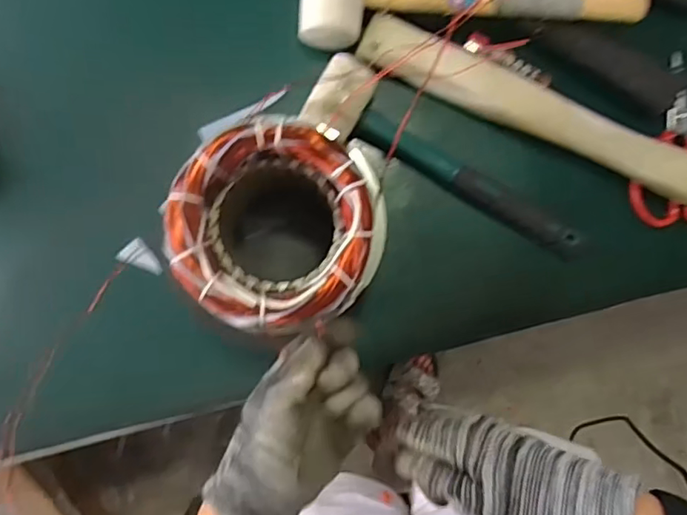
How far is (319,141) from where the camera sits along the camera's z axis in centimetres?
39.3

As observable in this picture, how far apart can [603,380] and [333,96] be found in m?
1.069

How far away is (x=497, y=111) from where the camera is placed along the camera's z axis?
532mm

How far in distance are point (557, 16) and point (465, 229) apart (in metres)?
0.200

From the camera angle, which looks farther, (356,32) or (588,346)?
(588,346)

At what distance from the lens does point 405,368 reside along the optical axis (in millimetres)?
1170

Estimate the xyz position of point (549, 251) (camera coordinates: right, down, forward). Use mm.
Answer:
(189, -4, 517)

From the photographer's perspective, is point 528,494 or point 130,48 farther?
point 130,48

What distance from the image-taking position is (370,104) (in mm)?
521

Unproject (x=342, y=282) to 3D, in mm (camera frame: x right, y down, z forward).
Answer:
(-1, 16, 361)

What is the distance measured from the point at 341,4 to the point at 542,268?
29.6 cm

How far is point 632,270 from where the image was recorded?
54.5 centimetres

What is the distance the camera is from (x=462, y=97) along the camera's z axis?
1.744ft

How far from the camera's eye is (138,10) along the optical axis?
1.793 ft

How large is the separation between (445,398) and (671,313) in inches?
21.67

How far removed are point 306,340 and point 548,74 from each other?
1.134 feet

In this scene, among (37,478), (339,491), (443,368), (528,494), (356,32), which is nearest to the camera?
(528,494)

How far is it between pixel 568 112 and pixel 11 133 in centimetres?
51.6

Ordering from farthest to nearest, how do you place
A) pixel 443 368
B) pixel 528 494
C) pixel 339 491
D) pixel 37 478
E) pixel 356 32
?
pixel 443 368 > pixel 37 478 > pixel 339 491 > pixel 356 32 > pixel 528 494

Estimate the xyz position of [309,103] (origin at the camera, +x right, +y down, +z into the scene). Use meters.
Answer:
(-0.030, -0.135, 0.505)

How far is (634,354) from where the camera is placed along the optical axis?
128.0 cm

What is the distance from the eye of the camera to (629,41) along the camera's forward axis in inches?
20.55

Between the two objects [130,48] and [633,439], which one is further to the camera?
[633,439]
